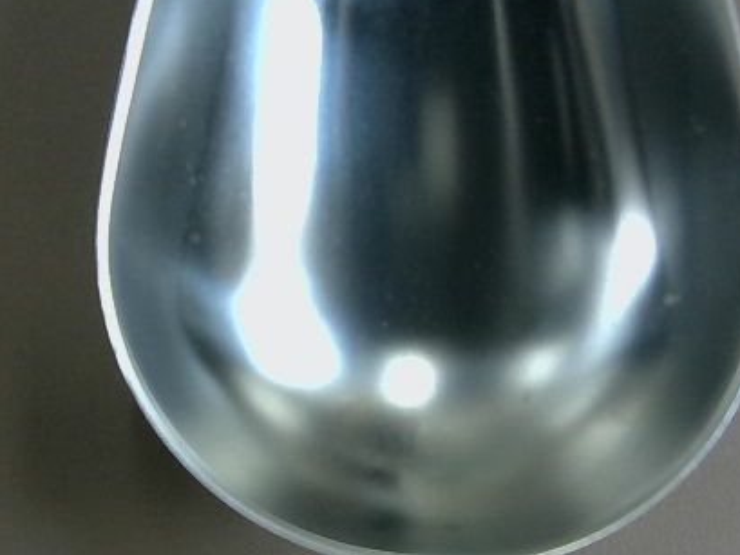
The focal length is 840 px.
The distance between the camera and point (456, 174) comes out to 6 inches.
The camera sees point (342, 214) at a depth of 6 inches.
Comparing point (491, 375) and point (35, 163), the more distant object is point (35, 163).
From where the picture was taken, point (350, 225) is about 6 inches away.
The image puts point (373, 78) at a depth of 6 inches.
